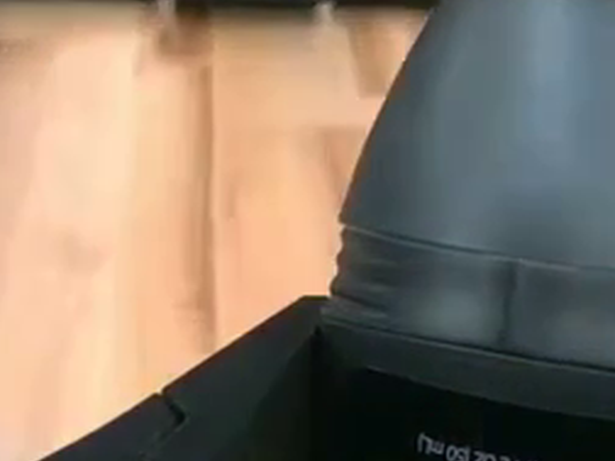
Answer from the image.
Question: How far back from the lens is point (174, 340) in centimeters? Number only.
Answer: 37.8

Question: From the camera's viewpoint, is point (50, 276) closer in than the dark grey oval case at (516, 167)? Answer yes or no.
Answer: No.

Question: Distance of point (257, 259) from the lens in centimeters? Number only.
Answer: 41.2

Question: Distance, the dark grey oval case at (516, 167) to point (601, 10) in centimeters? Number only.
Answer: 2.0

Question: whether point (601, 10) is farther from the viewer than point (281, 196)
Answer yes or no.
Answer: No.

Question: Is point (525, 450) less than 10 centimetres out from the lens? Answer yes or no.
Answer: Yes.

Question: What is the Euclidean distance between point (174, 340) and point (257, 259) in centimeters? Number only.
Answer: 6.0

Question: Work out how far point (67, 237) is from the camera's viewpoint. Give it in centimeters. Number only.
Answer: 41.5

